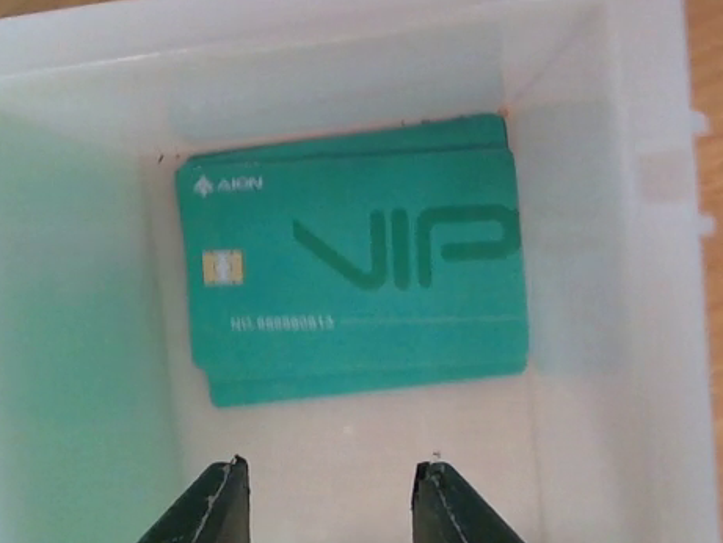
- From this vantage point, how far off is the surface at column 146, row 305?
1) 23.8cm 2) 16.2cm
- 2
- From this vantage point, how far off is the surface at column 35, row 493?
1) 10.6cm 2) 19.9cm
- 1
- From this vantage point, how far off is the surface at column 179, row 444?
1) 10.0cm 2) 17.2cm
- 2
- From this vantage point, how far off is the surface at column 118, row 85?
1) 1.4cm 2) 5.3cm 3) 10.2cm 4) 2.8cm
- 3
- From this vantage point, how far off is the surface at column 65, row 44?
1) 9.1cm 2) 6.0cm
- 1
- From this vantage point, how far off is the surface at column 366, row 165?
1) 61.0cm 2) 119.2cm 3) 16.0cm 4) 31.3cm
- 3
